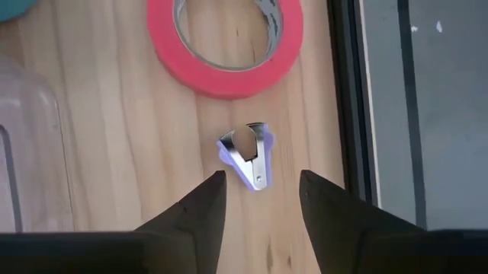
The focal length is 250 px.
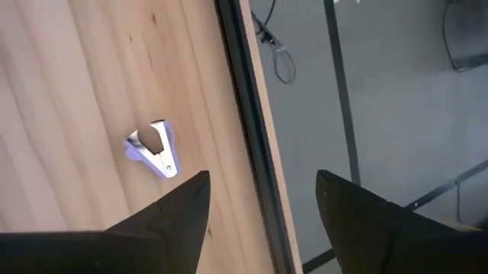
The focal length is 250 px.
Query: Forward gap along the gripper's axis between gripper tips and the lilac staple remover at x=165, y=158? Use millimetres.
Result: 116 millimetres
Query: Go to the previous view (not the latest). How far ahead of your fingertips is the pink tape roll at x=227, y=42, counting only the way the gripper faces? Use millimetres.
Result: 133 millimetres
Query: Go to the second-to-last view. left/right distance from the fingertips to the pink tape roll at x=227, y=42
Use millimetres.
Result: left by 23 millimetres
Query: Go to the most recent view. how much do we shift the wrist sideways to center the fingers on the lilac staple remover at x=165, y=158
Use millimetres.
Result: left by 83 millimetres
